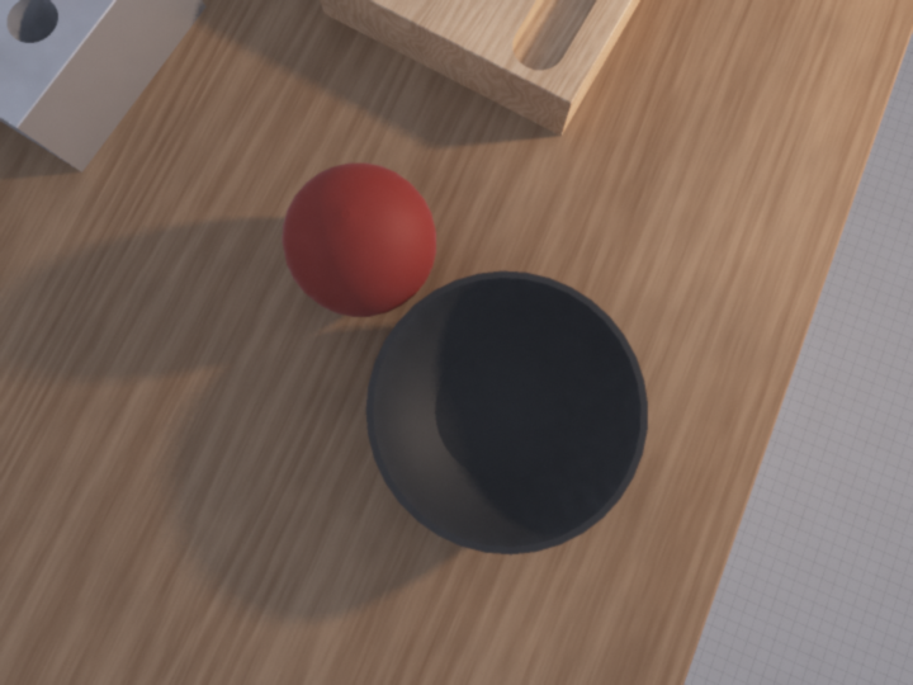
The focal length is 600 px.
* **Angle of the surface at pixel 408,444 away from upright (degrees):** 41°
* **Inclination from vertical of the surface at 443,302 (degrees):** 16°
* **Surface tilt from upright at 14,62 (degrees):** 90°
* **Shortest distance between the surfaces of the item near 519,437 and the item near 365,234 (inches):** 0.2 inches
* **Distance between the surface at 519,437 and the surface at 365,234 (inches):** 4.6 inches
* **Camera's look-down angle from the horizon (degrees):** 81°
